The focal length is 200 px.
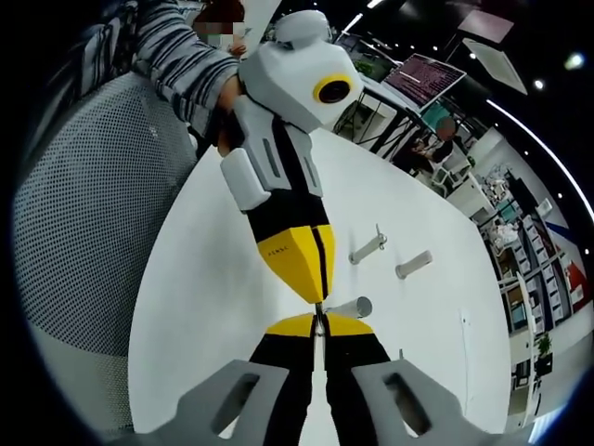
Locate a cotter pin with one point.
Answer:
(318,317)

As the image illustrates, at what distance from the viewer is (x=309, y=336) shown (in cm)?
8.0

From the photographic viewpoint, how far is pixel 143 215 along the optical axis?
170mm

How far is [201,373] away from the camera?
0.121 meters

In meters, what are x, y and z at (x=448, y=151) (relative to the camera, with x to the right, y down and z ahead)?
(1.615, -0.871, 1.736)

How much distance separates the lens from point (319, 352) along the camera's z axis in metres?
0.180

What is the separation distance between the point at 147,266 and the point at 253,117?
0.587ft

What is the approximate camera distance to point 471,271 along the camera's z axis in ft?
1.519

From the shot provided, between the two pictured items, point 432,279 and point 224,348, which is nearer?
point 224,348

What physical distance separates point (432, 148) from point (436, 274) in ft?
6.838

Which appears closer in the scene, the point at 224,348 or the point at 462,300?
the point at 224,348

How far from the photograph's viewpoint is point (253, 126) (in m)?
0.096

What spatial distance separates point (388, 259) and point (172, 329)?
0.319m

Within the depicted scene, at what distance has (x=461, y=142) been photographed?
3.974 m

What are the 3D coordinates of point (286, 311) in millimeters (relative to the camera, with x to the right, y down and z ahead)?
(-25, 90, 194)

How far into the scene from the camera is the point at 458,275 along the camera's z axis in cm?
40.4

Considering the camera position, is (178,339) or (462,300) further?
(462,300)

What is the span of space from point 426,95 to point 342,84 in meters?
0.575

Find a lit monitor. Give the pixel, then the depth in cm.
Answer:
[429,79], 42.3 cm
